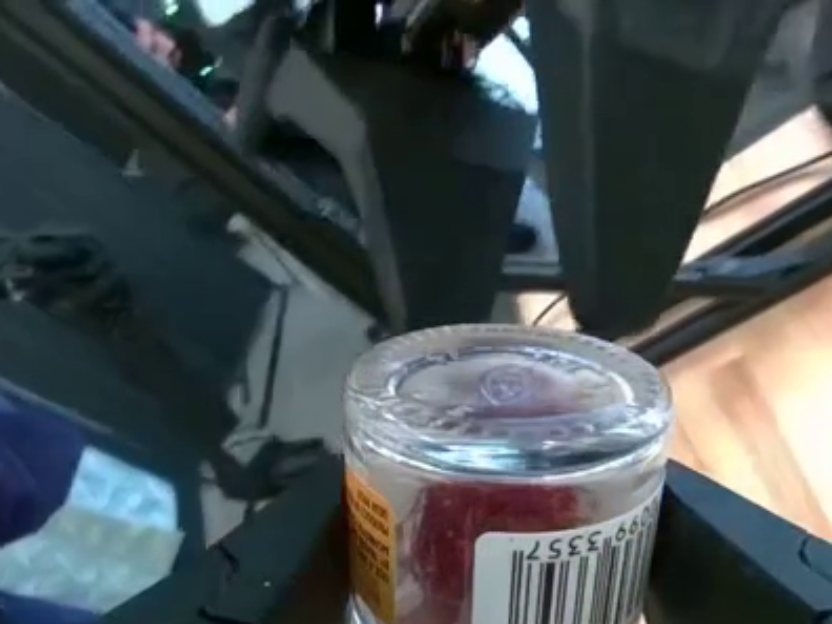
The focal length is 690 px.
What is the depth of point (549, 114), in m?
0.08
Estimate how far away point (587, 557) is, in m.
0.07
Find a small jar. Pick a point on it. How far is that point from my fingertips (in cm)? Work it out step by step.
Where the fingertips would meet: at (502, 488), depth ≈ 10.9 cm
Small jar: at (513, 417), depth ≈ 7.7 cm
Ahead = object depth - fingertip depth = 7.7 - 10.9 = -3.2 cm
Right of the fingertips ≈ -0.2 cm
Down from the fingertips ≈ -1.3 cm
Straight-line distance = √(ahead² + right² + down²) = √((-3.2)² + (-0.2)² + (-1.3)²) = 3.5 cm
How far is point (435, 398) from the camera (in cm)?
8.1
